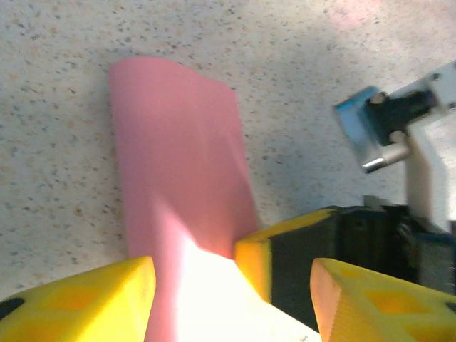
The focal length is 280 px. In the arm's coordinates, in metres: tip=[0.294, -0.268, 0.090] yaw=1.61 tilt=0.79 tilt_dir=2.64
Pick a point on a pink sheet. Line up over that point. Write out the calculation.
Pink sheet: pixel (189, 206)
Going straight down, the gripper lands at: (172, 252)
Offset right in the image ≈ 0.010 m
Offset up in the image ≈ 0.027 m
Image right, in the arm's axes = (cos(yaw), sin(yaw)) = (cos(1.61), sin(1.61)) = (-0.039, 0.999)
Image up, in the arm's axes = (-sin(yaw), cos(yaw)) = (-0.999, -0.039)
Move = offset right × image right + offset up × image up = 0.010 × (-0.039, 0.999) + 0.027 × (-0.999, -0.039) = (-0.027, 0.009) m
Goal = tip + move = (0.294, -0.268) + (-0.027, 0.009) = (0.267, -0.259) m
Distance to move = √((-0.027)² + 0.009²) = 0.028 m
Lined up before the move (within 0.02 m)? 0.028 ≥ 0.02, so no
